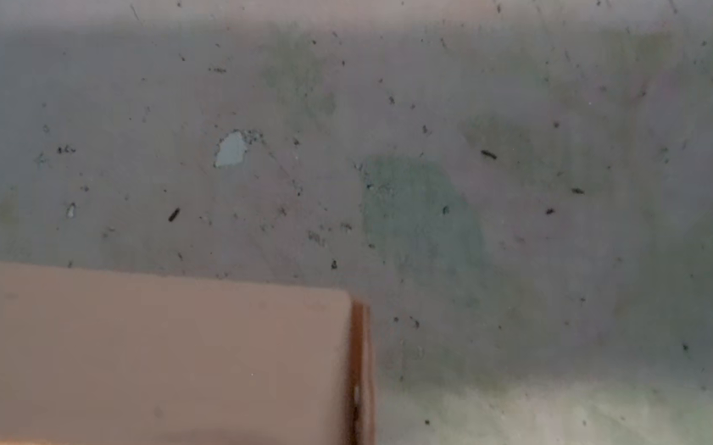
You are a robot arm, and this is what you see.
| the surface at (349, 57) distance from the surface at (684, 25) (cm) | 10 |
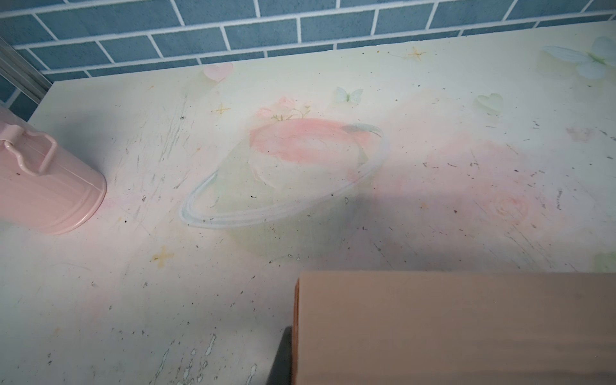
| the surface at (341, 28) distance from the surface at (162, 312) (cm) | 45 |
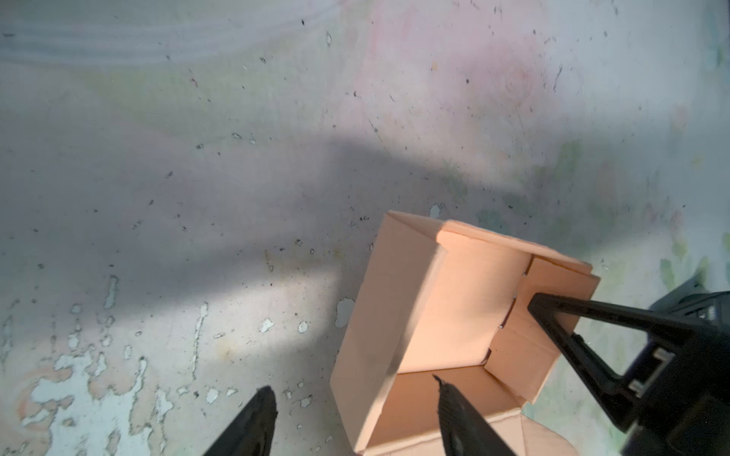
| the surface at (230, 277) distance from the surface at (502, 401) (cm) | 20 |
